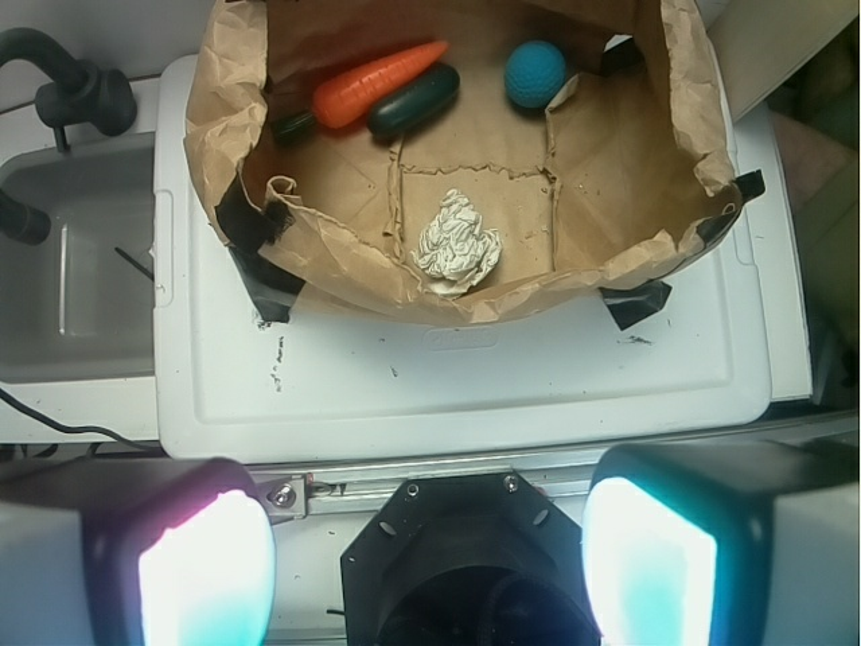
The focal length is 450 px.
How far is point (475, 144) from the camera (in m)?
0.30
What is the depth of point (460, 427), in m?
0.28
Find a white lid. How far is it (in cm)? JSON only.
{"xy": [471, 378], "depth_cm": 28.6}
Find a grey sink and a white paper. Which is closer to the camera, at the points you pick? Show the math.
Grey sink: pixel (73, 269), depth ≈ 36.1 cm
White paper: pixel (459, 244), depth ≈ 26.2 cm
Depths: 26.2 < 36.1
Answer: white paper
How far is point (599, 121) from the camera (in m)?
0.29
